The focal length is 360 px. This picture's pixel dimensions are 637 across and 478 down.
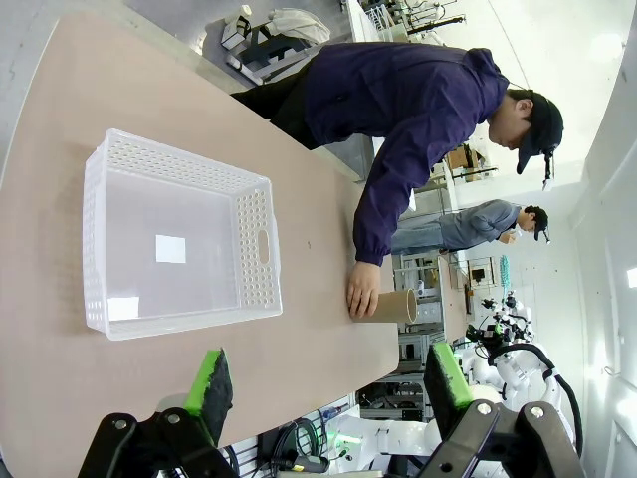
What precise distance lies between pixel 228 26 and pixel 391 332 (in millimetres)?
1880

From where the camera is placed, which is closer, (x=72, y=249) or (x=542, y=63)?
(x=72, y=249)

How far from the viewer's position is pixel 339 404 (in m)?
1.094

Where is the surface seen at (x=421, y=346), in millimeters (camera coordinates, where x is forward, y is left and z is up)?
(2834, -858, -846)

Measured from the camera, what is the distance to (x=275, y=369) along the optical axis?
1.986ft

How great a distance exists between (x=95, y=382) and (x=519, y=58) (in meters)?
4.179

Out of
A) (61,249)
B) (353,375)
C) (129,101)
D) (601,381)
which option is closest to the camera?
(61,249)

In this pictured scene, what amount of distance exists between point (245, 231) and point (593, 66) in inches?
160.52

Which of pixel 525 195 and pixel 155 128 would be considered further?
pixel 525 195

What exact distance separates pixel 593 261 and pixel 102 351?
14.255 feet

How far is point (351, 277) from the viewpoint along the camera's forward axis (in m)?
0.893

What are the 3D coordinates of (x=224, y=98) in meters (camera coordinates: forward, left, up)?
(0.589, 0.166, 0.259)

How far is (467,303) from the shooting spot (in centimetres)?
324.4

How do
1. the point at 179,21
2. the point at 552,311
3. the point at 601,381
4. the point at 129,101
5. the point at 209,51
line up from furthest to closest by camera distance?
the point at 552,311
the point at 601,381
the point at 209,51
the point at 179,21
the point at 129,101

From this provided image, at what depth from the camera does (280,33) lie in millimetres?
1717

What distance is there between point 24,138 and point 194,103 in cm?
29.2

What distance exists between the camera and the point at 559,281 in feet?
11.617

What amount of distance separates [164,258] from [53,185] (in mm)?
177

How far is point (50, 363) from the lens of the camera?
283 millimetres

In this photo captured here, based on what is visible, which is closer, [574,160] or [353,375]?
[353,375]

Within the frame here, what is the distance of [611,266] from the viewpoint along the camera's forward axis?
277.5cm

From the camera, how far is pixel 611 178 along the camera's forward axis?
2613 mm

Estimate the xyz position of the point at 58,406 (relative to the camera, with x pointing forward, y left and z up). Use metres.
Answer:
(0.277, 0.271, -0.169)
